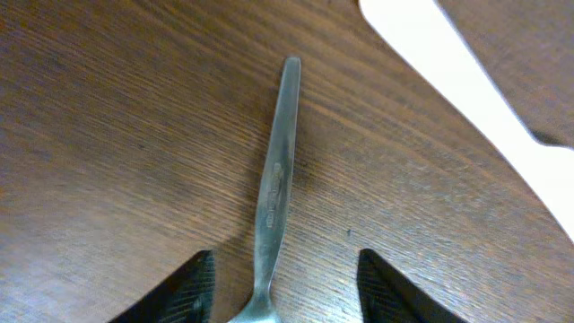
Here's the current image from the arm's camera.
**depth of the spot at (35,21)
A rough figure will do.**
Looks like 11 cm.

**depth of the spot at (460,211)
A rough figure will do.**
Looks like 13 cm.

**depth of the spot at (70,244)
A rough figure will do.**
Looks like 12 cm.

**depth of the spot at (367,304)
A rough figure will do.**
Looks like 8 cm.

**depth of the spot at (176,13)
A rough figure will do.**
Looks like 11 cm.

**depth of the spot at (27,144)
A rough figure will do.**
Looks like 11 cm.

